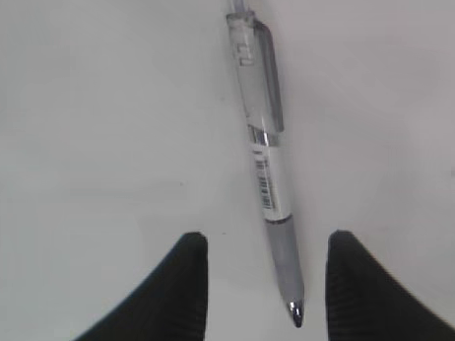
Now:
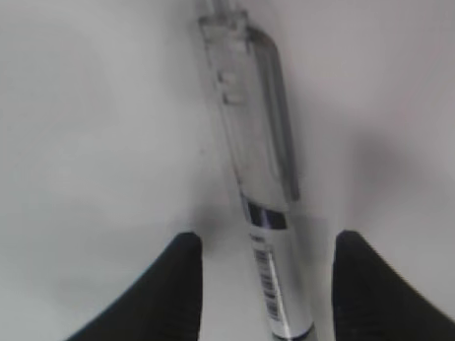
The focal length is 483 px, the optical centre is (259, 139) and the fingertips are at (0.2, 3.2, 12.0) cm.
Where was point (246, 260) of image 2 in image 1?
[248, 171]
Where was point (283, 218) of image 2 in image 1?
[274, 139]
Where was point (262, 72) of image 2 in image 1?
[263, 47]
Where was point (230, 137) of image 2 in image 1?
[242, 87]
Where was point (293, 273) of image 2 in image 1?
[281, 176]
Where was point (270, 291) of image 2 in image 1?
[264, 188]
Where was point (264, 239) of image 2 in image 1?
[261, 153]
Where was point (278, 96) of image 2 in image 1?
[272, 62]
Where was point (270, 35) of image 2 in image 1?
[267, 26]
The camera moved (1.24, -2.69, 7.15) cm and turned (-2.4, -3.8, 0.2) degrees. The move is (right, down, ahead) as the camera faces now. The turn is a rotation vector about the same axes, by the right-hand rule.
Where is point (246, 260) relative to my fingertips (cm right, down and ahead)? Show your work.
In image 1: (248, 171)
Lens distortion: small
Without the rotation = (248, 171) rotated by (2.4, 3.8, -0.2) degrees = (280, 151)
Shift in y = 151 - 260 = -109 px
Pixels from centre = 151 - 139 = 12 px
Depth = (focal length * move down - pixels from centre * move ahead) / shift = (483 * (-2.69) - 12 * 7.15) / (-109) = (-1299.27 - 85.8) / (-109) = -1385.07 / (-109) = 12.7 cm
Right of the camera = (x - centre x) * depth / focal length = (246 - 259) * 12.7 / 483 = -0.3 cm
Down from the camera = (y - centre y) * depth / focal length = (260 - 139) * 12.7 / 483 = 3.2 cm
Offset = (right, down, depth) - fingertips = (-0.3, 3.2, 12.7) - (0.2, 3.2, 12.0) = (-0.5, 0.0, 0.7) cm
Would the fingertips close on that exact spot? maybe
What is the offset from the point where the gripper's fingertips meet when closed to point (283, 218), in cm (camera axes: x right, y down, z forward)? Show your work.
In image 1: (274, 139)
Lens distortion: small
Without the rotation = (274, 139) rotated by (2.4, 3.8, -0.2) degrees = (306, 119)
Shift in y = 119 - 218 = -99 px
Pixels from centre = 119 - 139 = -20 px
Depth = (focal length * move down - pixels from centre * move ahead) / shift = (483 * (-2.69) - (-20) * 7.15) / (-99) = (-1299.27 - (-143)) / (-99) = -1156.27 / (-99) = 11.7 cm
Right of the camera = (x - centre x) * depth / focal length = (283 - 259) * 11.7 / 483 = 0.6 cm
Down from the camera = (y - centre y) * depth / focal length = (218 - 139) * 11.7 / 483 = 1.9 cm
Offset = (right, down, depth) - fingertips = (0.6, 1.9, 11.7) - (0.2, 3.2, 12.0) = (0.4, -1.3, -0.3) cm
Would the fingertips close on that exact spot? maybe
